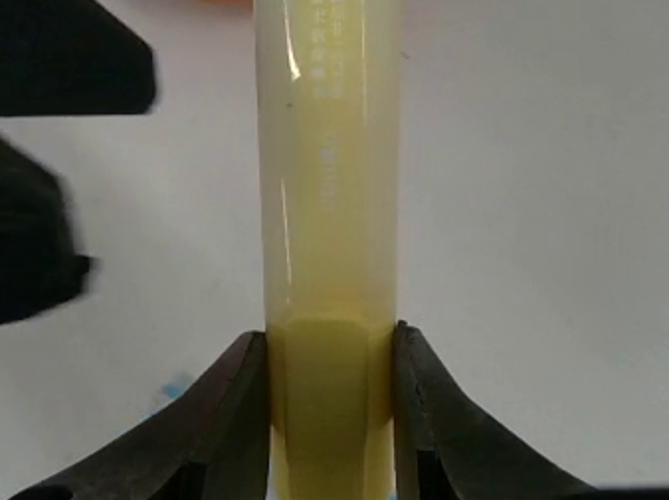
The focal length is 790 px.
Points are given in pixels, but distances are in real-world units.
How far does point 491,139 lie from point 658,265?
0.094 meters

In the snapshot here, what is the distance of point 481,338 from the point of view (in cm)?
33.8

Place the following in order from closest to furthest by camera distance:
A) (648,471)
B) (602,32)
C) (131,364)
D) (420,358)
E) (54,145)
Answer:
(420,358) < (648,471) < (602,32) < (131,364) < (54,145)

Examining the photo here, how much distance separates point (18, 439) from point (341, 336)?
31.5 centimetres

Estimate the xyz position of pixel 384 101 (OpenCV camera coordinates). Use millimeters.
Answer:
(9, -25, 133)

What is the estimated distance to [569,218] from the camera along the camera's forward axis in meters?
0.341

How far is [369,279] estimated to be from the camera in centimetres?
13.7

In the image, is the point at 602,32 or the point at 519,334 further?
the point at 602,32

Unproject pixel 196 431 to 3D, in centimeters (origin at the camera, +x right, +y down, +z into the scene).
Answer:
(-1.7, 2.2, 9.5)

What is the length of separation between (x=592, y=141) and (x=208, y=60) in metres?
0.207

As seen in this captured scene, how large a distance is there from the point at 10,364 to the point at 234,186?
150 millimetres

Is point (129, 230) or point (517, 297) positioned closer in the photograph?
point (517, 297)

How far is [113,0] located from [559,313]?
31.0 cm

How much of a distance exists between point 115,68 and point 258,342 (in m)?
0.068

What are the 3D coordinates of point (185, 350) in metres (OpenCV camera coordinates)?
(-0.072, 0.049, 0.381)

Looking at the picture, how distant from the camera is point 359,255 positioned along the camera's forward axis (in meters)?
0.136

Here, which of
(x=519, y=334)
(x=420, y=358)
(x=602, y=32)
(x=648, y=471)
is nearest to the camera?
(x=420, y=358)

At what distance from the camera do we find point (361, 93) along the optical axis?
131mm

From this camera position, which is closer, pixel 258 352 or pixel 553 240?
pixel 258 352

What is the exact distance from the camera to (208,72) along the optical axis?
42.2cm

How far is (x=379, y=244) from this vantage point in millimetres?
137

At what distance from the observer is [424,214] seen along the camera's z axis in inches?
14.25

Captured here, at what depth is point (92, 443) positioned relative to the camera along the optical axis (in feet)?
1.256
